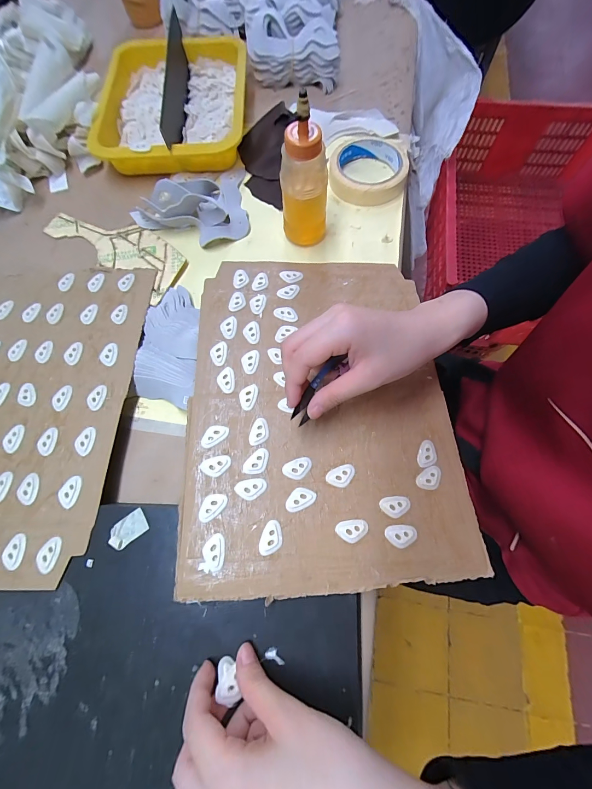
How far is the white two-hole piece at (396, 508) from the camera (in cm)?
26.2
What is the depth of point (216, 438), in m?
0.28
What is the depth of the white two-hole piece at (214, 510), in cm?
25.5
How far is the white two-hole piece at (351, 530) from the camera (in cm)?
25.3
